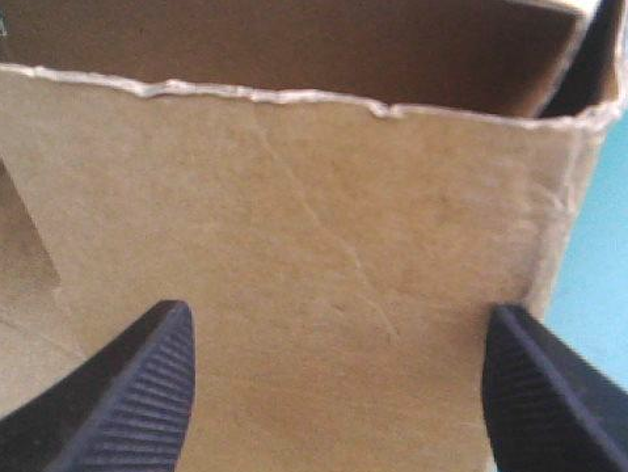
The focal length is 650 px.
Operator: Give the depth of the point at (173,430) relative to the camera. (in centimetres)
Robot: 11.3 cm
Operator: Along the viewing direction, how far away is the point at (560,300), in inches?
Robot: 11.2 in
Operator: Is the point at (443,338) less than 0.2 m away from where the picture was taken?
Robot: Yes
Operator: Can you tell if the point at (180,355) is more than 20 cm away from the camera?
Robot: No
